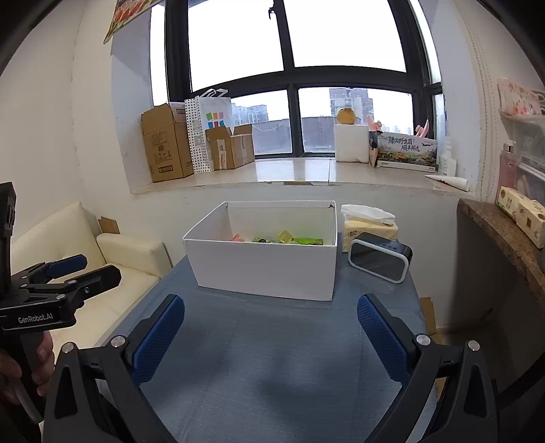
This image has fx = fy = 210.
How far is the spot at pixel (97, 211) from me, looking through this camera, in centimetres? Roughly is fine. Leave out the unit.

103

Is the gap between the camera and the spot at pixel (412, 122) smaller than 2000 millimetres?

yes

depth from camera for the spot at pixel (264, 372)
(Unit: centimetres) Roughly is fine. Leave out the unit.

25

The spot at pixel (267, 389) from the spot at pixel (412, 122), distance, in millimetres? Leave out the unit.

1300

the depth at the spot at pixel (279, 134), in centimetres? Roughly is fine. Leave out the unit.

110

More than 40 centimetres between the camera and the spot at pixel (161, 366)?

no

